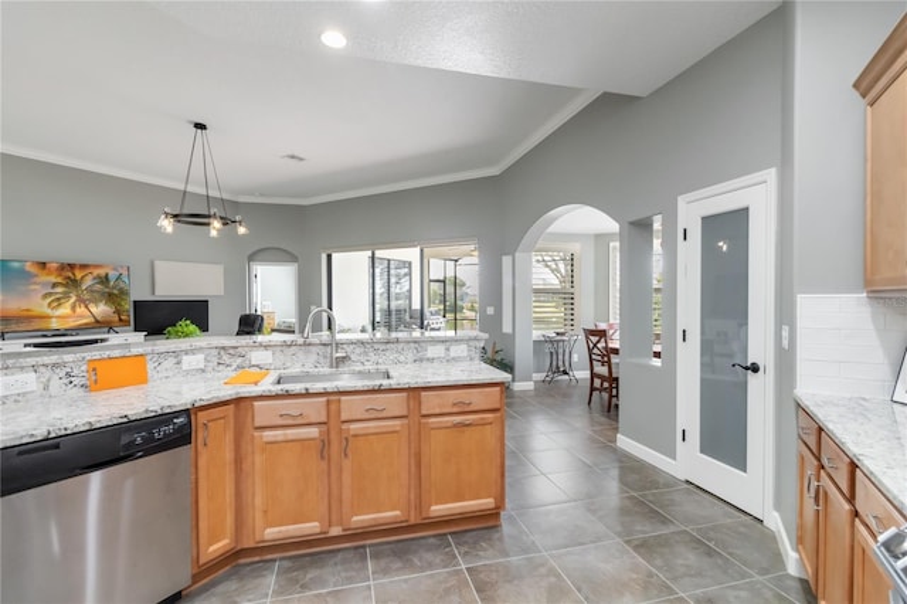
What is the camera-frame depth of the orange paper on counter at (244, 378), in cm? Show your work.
Edge pixels: (224, 383), (269, 371)
Actual span across the view ≈ 27.1 cm
Span in the image = √((269 − 224)² + (383 − 371)²) = 47 px
Focal length ≈ 430 px
Depth = focal length × actual span ÷ span in the image = 430 × 27.1 ÷ 47 = 247.9 cm
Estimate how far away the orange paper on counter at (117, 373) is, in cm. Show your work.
Edge pixels: (87, 376), (148, 369)
Actual span across the view ≈ 32.3 cm
Span in the image = √((148 − 87)² + (376 − 369)²) = 61 px
Depth = focal length × actual span ÷ span in the image = 430 × 32.3 ÷ 61 = 227.7 cm
